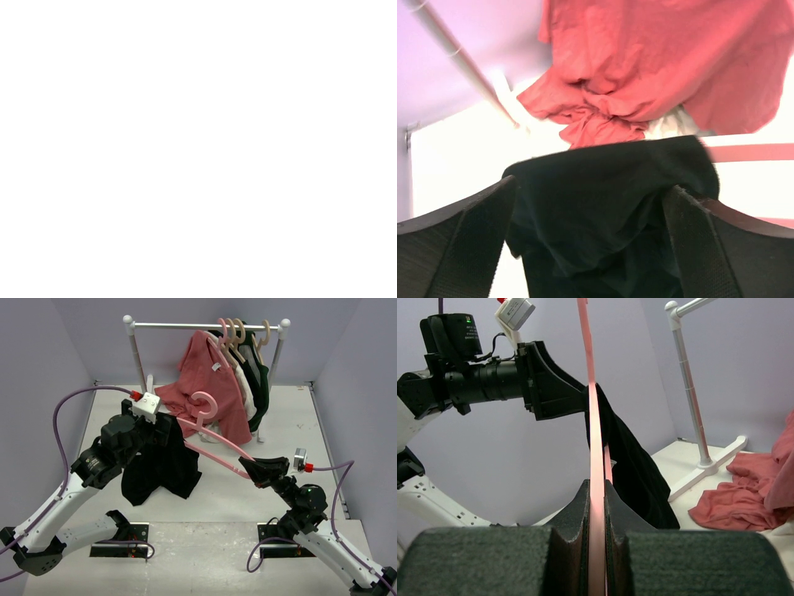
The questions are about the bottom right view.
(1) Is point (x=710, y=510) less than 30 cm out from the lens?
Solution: No
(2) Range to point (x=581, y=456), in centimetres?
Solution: 89.5
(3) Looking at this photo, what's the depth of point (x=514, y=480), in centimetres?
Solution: 80.4
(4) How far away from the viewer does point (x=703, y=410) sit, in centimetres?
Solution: 88.8
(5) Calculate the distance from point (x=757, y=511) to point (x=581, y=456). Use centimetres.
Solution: 58.1
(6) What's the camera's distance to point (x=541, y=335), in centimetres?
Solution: 77.1
